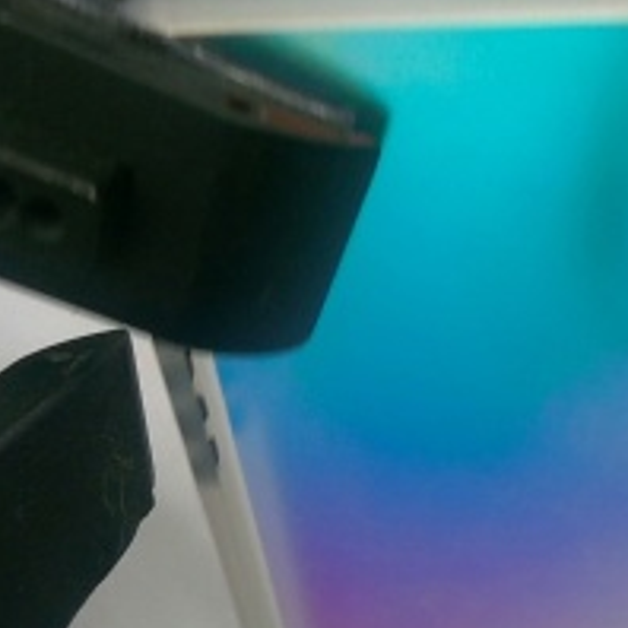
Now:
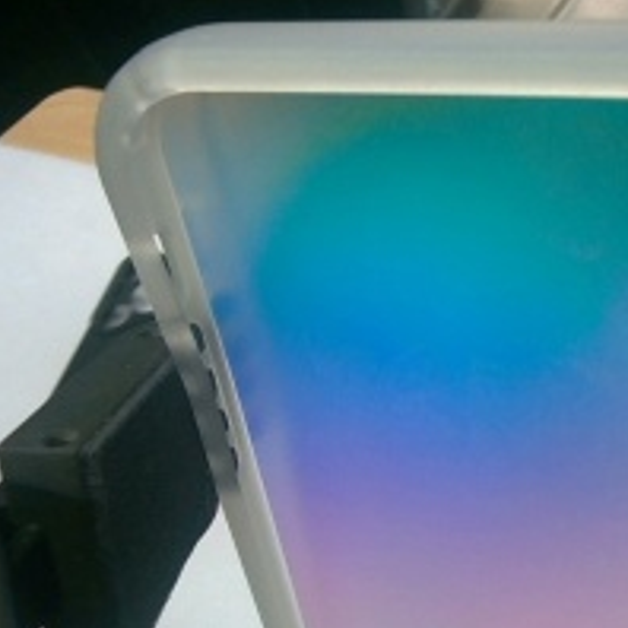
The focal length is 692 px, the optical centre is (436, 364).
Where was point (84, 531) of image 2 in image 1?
on the gripper
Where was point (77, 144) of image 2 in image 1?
out of view
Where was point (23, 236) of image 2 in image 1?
out of view
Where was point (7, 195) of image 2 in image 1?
out of view
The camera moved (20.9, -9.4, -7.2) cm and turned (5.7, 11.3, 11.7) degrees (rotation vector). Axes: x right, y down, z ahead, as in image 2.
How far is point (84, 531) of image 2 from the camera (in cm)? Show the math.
Same point in image 1: it moves with the camera, so can't triangulate
Depth: about 6.7 cm
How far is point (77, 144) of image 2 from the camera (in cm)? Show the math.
Same point in image 1: out of view, so can't triangulate
Depth: about 55.2 cm
